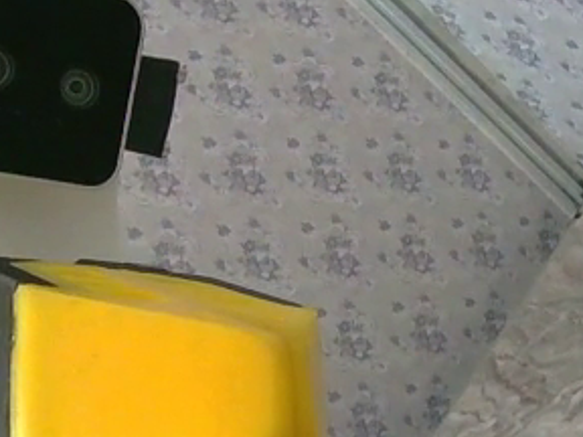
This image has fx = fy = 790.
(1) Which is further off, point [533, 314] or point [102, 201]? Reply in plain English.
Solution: Of the pair point [533, 314] and point [102, 201], the one farther out is point [533, 314].
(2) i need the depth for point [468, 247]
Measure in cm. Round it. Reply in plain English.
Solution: From the viewpoint of this photo, point [468, 247] is 83 cm away.
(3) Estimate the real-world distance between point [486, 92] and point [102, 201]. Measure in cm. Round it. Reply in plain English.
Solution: In the real scene, point [486, 92] and point [102, 201] are separated by 73 cm, point to point.
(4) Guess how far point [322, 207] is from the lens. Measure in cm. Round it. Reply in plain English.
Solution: The z-distance from the camera to point [322, 207] is 78 cm.
